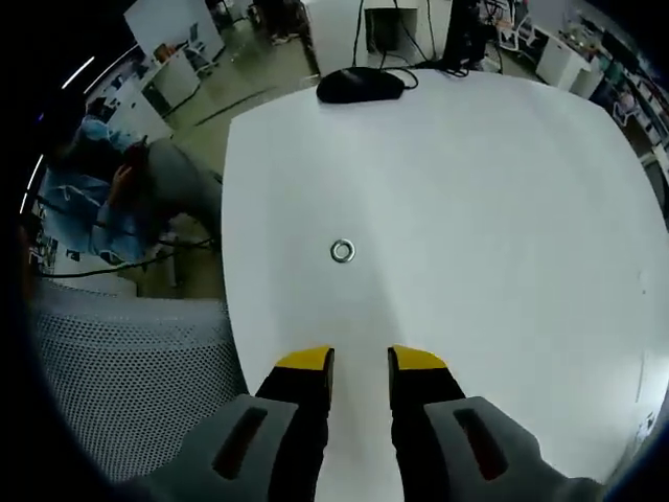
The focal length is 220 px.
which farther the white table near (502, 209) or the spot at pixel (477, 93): The spot at pixel (477, 93)
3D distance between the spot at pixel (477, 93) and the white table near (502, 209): 21.7 centimeters
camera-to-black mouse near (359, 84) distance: 21.9 centimeters
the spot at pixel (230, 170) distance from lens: 22.7 centimeters
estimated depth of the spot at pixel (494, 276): 16.0 centimeters
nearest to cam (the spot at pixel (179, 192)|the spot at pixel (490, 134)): The spot at pixel (490, 134)
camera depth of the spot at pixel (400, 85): 22.3 centimeters
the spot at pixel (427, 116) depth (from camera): 22.1 centimeters
